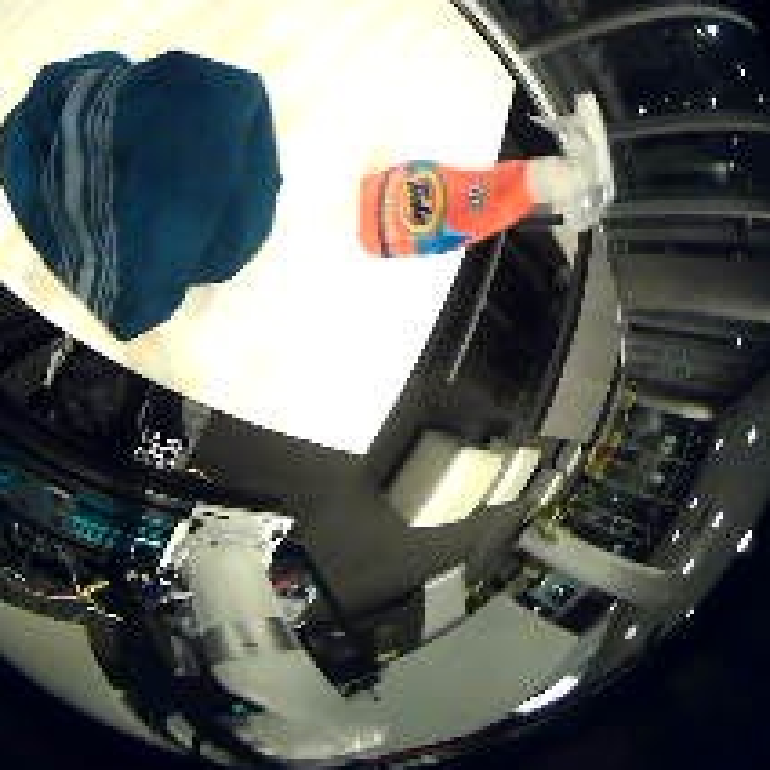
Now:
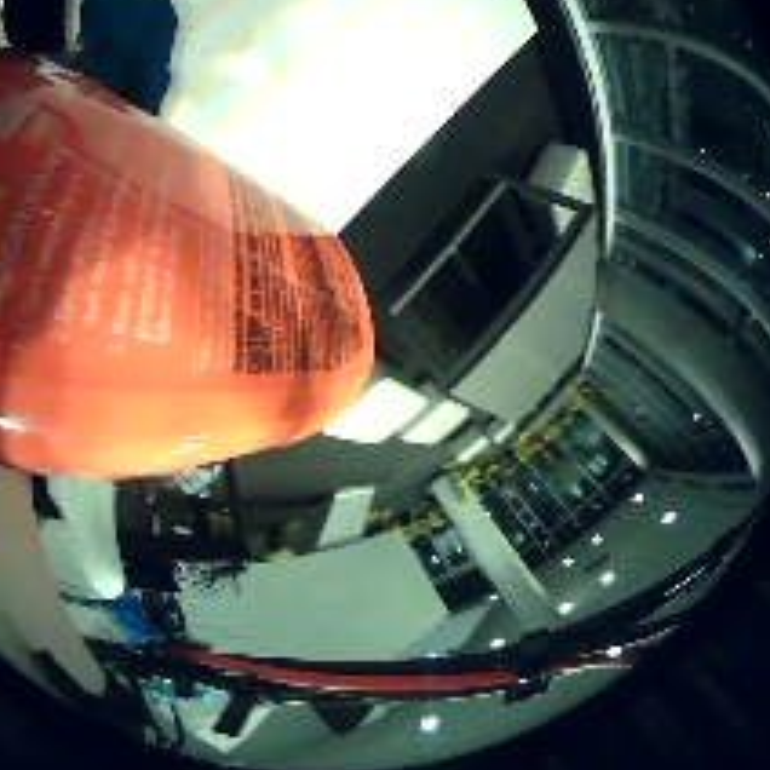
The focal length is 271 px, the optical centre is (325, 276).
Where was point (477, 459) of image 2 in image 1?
[556, 497]
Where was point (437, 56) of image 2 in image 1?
[471, 132]
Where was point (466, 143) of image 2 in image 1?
hidden
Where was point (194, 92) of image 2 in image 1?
[304, 197]
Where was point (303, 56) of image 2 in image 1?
[387, 152]
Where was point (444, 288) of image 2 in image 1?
[488, 340]
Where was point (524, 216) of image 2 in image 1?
[528, 249]
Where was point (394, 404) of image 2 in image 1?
[470, 473]
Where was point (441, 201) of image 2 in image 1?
hidden
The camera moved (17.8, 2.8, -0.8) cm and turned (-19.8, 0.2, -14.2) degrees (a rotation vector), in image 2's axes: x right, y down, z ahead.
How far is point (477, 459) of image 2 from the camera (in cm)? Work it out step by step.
Same point in image 1: (556, 497)
Lens distortion: too large to triangulate
Depth by eye ≈ 397.2 cm
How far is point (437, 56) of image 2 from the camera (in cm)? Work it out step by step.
Same point in image 1: (471, 132)
Lens distortion: too large to triangulate
Depth by eye ≈ 35.9 cm
